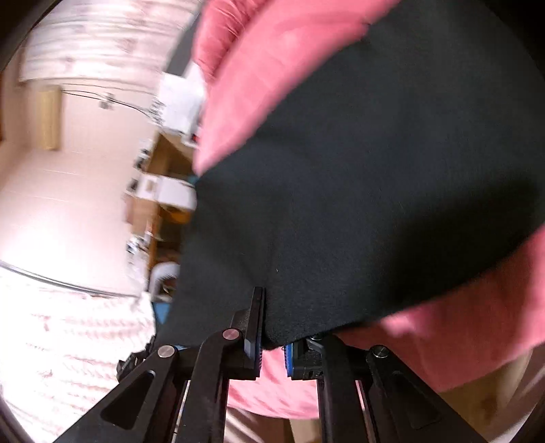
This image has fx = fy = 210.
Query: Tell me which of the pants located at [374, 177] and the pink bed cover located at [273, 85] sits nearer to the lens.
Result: the pants
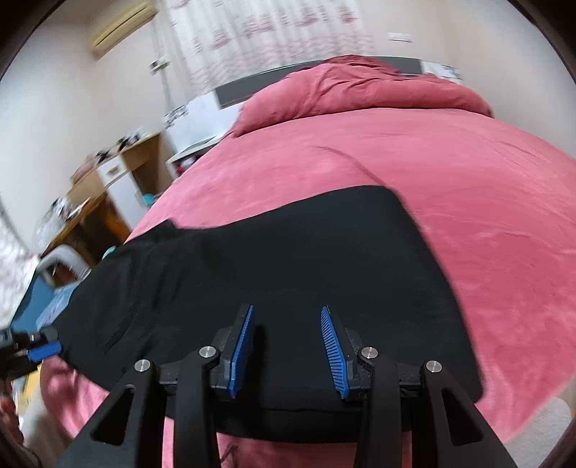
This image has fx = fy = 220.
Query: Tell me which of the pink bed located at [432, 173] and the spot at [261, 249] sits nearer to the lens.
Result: the spot at [261, 249]
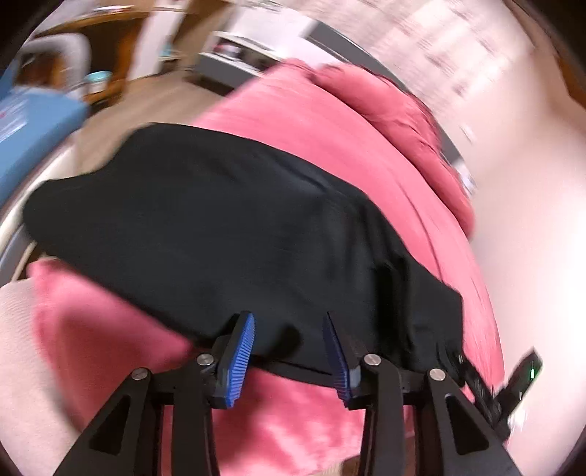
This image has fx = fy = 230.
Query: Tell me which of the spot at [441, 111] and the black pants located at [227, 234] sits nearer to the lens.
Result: the black pants located at [227, 234]
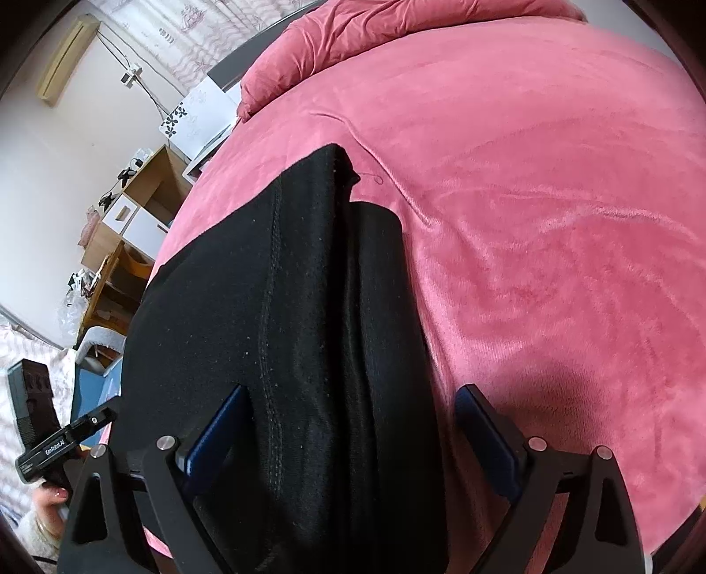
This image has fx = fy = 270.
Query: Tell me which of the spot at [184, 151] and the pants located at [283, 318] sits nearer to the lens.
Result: the pants located at [283, 318]
